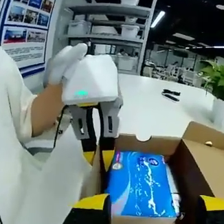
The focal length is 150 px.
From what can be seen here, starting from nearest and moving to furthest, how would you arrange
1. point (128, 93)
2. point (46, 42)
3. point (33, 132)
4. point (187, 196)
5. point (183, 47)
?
1. point (187, 196)
2. point (33, 132)
3. point (128, 93)
4. point (46, 42)
5. point (183, 47)

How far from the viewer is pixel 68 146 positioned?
0.359 m

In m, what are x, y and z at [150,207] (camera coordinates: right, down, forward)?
(0.043, 0.122, 0.150)

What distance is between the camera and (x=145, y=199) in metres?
0.163

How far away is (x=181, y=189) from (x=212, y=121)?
1.855ft

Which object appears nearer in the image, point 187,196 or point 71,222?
point 71,222

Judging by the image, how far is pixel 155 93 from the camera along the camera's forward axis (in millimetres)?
957

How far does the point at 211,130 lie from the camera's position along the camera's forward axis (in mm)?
248

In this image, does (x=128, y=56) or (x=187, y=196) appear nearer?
(x=187, y=196)

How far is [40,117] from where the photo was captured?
33.2cm

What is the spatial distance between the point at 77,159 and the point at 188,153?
0.239 m

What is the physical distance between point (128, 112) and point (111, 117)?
1.220 ft

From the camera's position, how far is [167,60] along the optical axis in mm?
5222

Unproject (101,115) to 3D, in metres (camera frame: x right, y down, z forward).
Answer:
(-0.017, 0.005, 0.230)

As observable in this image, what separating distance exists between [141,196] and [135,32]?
252.3 cm

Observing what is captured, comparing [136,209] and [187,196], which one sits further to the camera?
[187,196]

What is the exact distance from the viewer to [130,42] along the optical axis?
232.0cm

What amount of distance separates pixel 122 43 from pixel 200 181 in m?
2.813

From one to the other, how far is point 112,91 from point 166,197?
0.161 m

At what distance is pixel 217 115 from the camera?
1.864 feet

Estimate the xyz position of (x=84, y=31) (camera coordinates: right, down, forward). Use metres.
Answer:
(-0.569, -1.440, 2.290)

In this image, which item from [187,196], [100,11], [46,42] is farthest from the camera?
[100,11]

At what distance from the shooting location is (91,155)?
0.774ft
